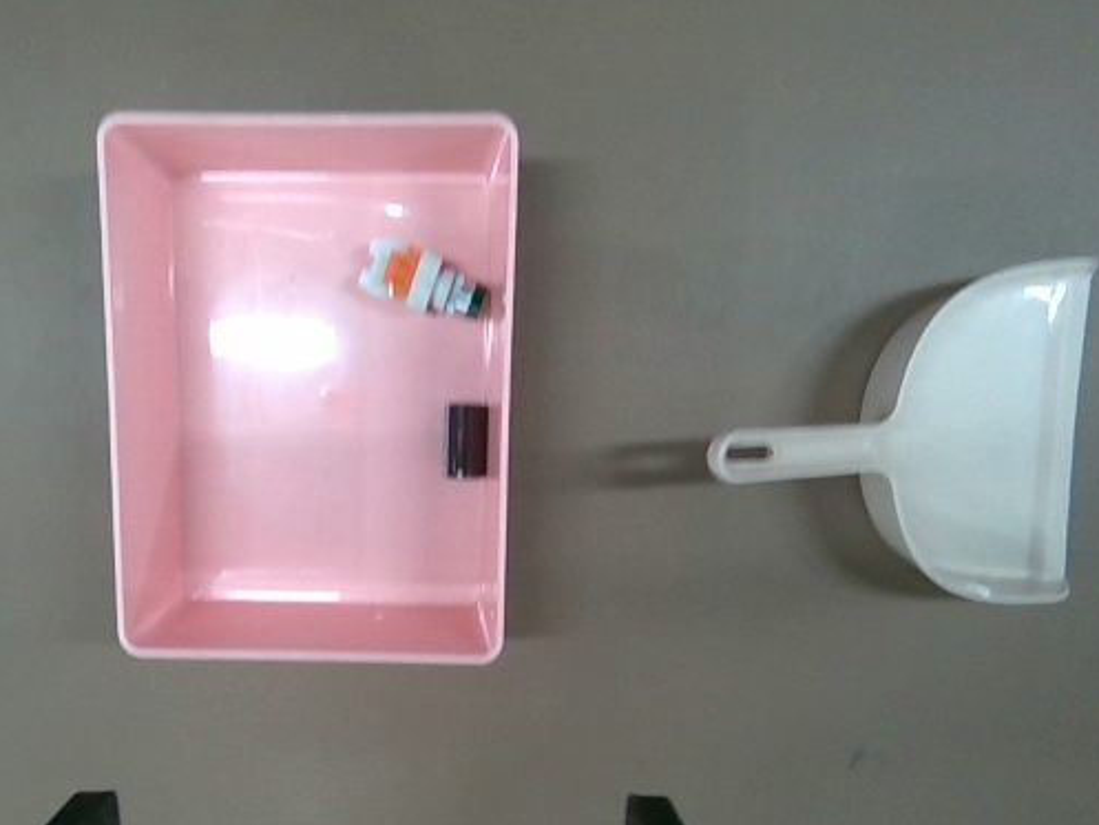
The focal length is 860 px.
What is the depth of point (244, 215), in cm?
59.2
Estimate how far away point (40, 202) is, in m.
0.592
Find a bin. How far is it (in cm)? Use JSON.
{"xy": [149, 405], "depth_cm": 56.1}
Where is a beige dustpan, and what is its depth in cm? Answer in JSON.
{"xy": [987, 458], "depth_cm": 61.0}
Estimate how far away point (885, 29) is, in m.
0.571
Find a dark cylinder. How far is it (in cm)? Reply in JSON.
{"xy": [467, 443], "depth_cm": 58.8}
